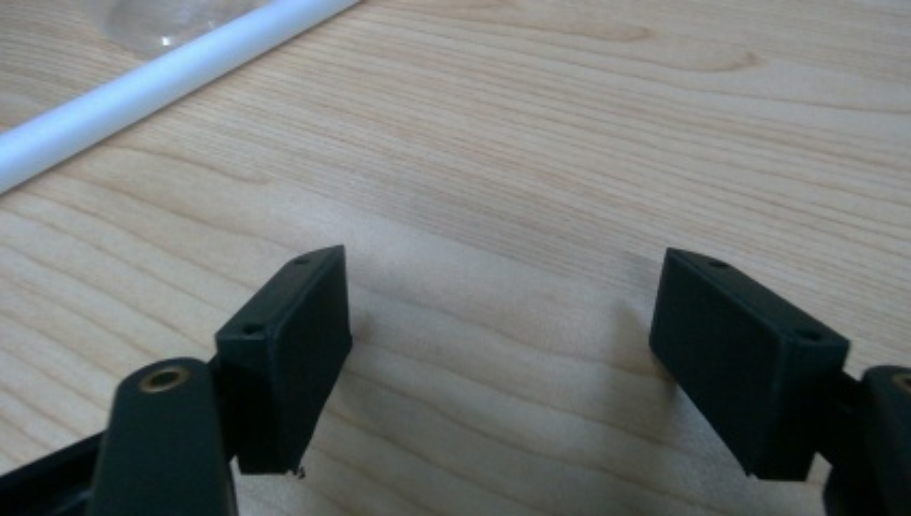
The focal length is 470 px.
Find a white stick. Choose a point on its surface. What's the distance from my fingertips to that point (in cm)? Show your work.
Where the fingertips would meet: pixel (491, 284), depth: about 11.2 cm
White stick: pixel (80, 123), depth: about 12.6 cm
Ahead = object depth - fingertip depth = 12.6 - 11.2 = 1.4 cm
Right of the fingertips: about -11.1 cm
Down from the fingertips: about -4.3 cm
Total distance = sqrt(ahead^2 + right^2 + down^2) = sqrt(1.4^2 + (-11.1)^2 + (-4.3)^2) = 12.0 cm
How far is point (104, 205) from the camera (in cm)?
12.3
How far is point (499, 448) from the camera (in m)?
0.095
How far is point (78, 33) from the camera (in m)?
0.154
